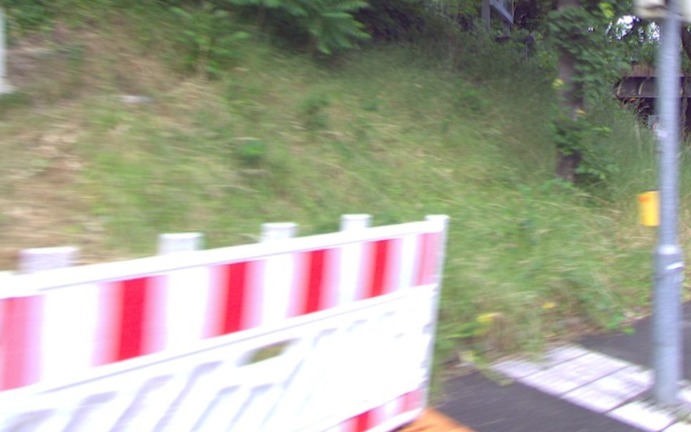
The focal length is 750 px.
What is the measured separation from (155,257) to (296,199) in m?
1.93

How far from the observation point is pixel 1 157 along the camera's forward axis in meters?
6.04

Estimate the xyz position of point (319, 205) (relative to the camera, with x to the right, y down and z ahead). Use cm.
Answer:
(-23, -10, 682)

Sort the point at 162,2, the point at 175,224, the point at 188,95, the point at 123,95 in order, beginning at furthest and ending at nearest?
the point at 162,2
the point at 188,95
the point at 123,95
the point at 175,224

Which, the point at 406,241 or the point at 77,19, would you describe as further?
the point at 77,19

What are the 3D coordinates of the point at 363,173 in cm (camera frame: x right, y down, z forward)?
(18, -41, 740)

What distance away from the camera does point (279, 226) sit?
608cm

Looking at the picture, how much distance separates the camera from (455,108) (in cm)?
1014

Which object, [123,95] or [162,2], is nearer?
[123,95]

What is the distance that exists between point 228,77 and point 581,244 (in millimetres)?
4043

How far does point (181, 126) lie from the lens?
702cm

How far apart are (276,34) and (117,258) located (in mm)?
4993

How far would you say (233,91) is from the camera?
7.71 metres

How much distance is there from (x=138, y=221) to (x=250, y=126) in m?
2.06

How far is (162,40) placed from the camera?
832 centimetres

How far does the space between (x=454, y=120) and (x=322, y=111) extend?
2.33 m

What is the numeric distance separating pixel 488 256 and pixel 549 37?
3910 millimetres

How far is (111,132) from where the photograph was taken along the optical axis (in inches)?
249

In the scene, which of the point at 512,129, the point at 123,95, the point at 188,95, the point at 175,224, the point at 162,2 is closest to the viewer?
the point at 175,224

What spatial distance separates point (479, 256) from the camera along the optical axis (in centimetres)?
639

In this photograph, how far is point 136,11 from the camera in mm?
8322

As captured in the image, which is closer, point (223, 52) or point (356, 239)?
point (356, 239)

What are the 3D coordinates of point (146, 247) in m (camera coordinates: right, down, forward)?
(-1.28, 0.19, 4.97)
